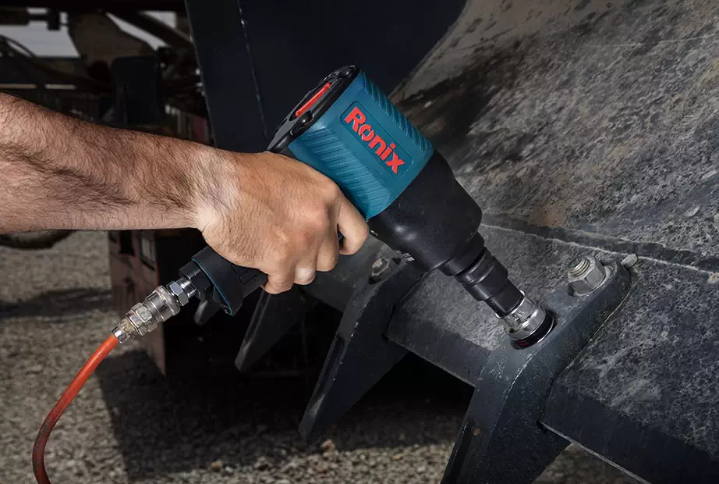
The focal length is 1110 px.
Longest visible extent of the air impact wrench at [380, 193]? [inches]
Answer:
Approximately 11.1 inches.
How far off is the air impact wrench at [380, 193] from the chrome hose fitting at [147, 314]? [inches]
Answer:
8.0 inches or so.
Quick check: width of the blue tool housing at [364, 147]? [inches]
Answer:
Best guess: 3.2 inches.
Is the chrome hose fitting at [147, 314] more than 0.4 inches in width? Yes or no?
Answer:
yes
